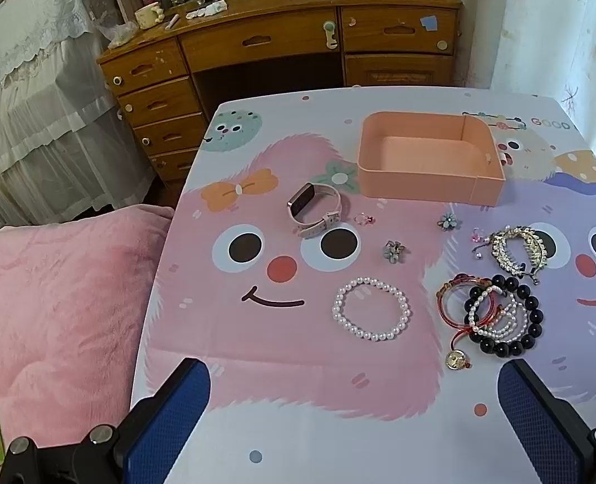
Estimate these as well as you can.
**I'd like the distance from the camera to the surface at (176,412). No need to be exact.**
It's 9 centimetres away.

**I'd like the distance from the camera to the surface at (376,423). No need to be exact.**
It's 27 centimetres away.

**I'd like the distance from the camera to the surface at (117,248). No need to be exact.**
It's 64 centimetres away.

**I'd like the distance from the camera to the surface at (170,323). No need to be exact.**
It's 37 centimetres away.

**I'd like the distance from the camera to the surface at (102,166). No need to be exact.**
It's 121 centimetres away.

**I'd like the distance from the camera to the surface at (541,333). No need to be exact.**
It's 27 centimetres away.

